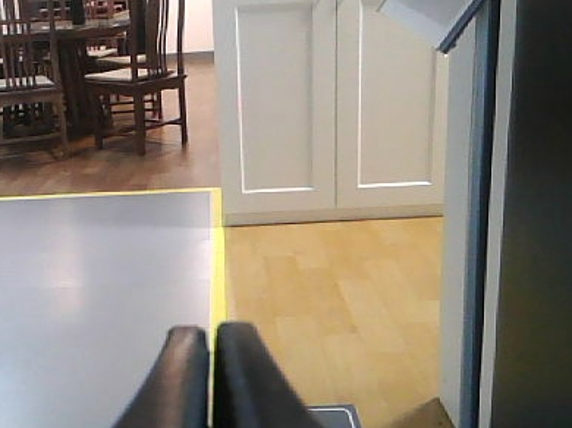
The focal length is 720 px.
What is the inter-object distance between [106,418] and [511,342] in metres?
1.004

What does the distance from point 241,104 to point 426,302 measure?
110.6cm

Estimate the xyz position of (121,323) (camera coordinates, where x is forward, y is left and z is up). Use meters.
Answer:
(2.206, 0.507, -0.338)

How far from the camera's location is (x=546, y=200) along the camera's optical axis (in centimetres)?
107.4

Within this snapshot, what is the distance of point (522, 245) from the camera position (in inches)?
45.88

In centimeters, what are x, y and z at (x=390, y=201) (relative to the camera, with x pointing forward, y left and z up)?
(308.1, -43.0, 5.2)

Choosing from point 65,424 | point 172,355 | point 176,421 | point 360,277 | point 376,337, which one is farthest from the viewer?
point 360,277

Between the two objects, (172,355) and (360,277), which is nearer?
(172,355)

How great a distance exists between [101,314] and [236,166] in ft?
3.181

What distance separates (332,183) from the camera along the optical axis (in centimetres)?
304.2

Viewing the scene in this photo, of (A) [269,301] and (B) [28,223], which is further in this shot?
(B) [28,223]

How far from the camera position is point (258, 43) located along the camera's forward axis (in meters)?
2.838

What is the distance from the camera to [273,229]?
2999 millimetres

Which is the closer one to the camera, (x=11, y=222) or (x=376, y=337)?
(x=376, y=337)

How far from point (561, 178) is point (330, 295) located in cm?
143.6

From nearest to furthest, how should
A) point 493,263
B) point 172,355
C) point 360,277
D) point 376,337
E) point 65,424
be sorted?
point 172,355 < point 493,263 < point 65,424 < point 376,337 < point 360,277

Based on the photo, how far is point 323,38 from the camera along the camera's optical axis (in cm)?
284.9

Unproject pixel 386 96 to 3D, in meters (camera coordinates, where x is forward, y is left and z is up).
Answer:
(2.949, -0.396, 0.470)

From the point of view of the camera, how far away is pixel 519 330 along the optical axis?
1200 millimetres

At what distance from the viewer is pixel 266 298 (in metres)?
2.406

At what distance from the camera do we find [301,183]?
9.959 feet

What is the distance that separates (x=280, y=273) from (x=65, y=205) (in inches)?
49.53

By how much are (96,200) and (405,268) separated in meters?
1.534
